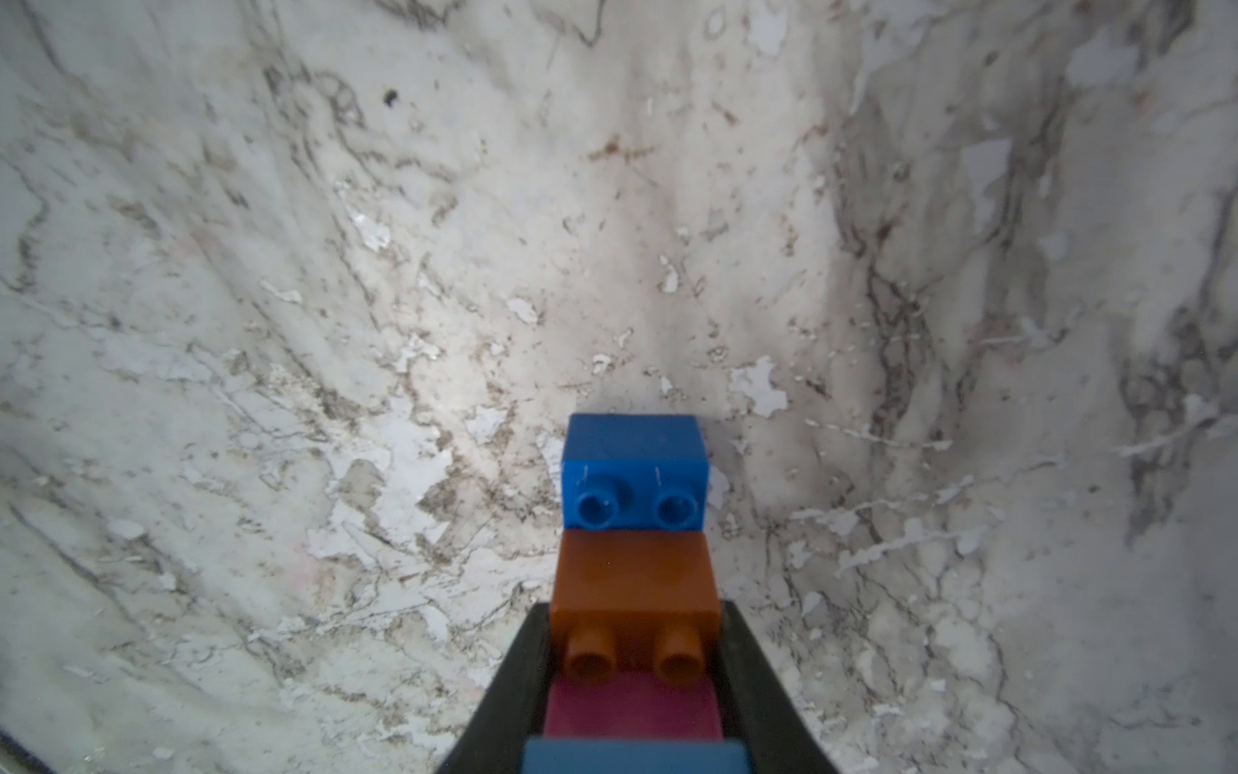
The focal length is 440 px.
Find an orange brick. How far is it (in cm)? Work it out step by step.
Location: (634, 603)
Endpoints: (551, 604), (720, 609)
Size in the image = √((720 − 551)² + (609 − 604)²) = 169 px
Physical size ≈ 2.9 cm
Depth = focal length × physical size ÷ size in the image = 440 × 2.9 ÷ 169 = 7.6 cm
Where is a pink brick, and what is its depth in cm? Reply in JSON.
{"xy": [629, 707], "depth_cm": 7.2}
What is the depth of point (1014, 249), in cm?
9.3
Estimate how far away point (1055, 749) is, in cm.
16.8
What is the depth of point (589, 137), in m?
0.08
